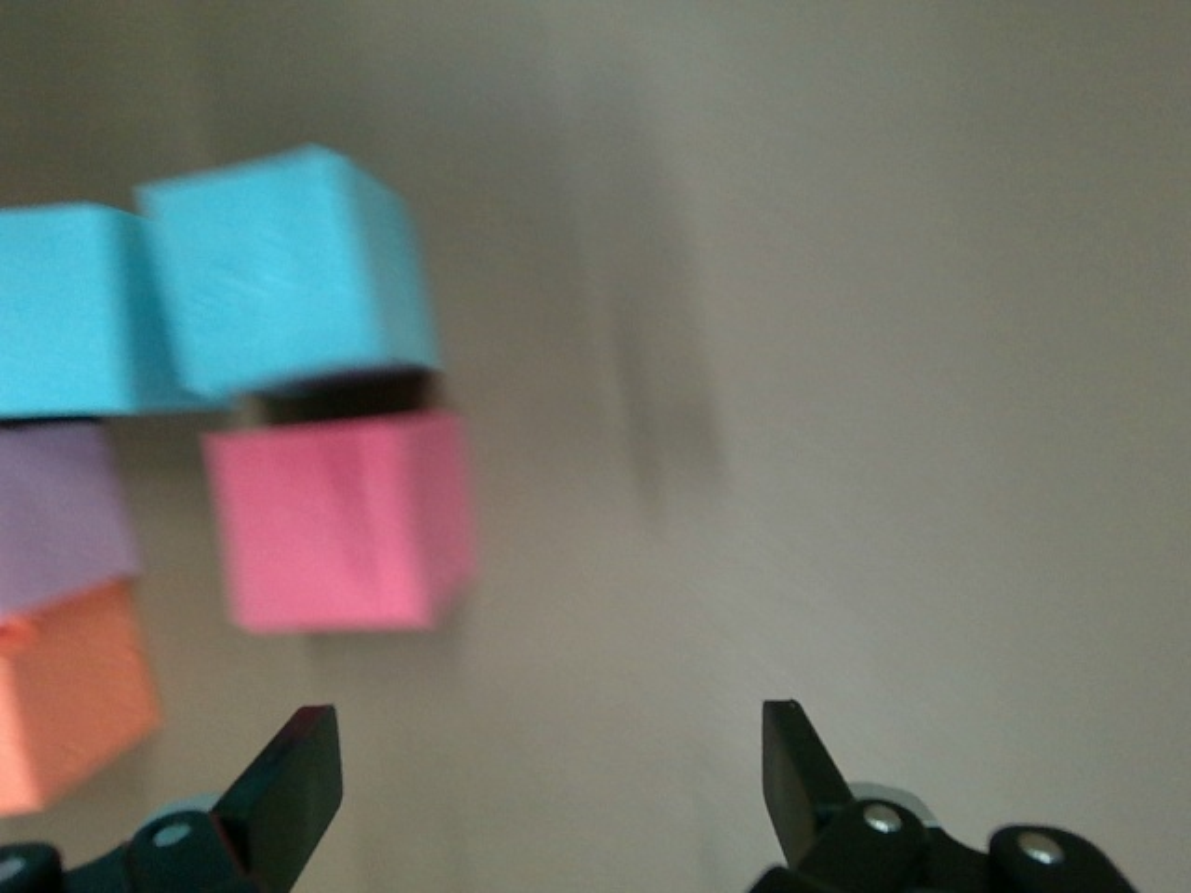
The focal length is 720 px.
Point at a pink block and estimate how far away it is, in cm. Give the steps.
Position in the image: (337, 523)
Edges: (331, 421), (354, 630)
Size in pixels = sqrt((354 - 331)^2 + (630 - 421)^2) = 210 px
Actual size: about 6.3 cm
Depth = focal length * actual size / size in pixels = 720 * 6.3 / 210 = 21.6 cm
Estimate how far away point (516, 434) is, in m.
0.268
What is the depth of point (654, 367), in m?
0.262
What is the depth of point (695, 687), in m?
0.271
